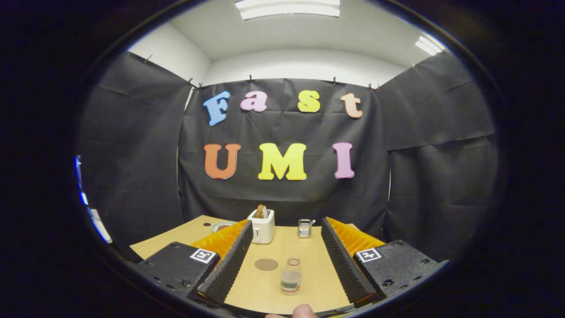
Operator: Which is at a greater distance from the camera, point (x=233, y=98) or the toaster at pixel (x=262, y=226)? Tell me briefly.
Robot: Point (x=233, y=98) is farther.
Operator: Which is at a greater distance from the camera, point (x=373, y=212) or the bare table at pixel (x=282, y=244)? Tell me briefly.
Robot: Point (x=373, y=212) is farther.
Operator: Which is at a greater distance from the camera, point (x=388, y=88) or the coaster at pixel (x=266, y=264)? Tell me briefly.
Robot: Point (x=388, y=88) is farther.
Operator: Which is at a greater distance from the camera, point (x=286, y=109) or point (x=224, y=71)? Tell me briefly.
Robot: Point (x=224, y=71) is farther.
Operator: What's the depth to point (x=239, y=173) in inches? Tell me briefly.
Robot: Around 39.5 inches.
Operator: Quick one: depth of point (x=247, y=132) in inches? Tell me briefly.
Robot: Point (x=247, y=132) sits about 41.4 inches away.
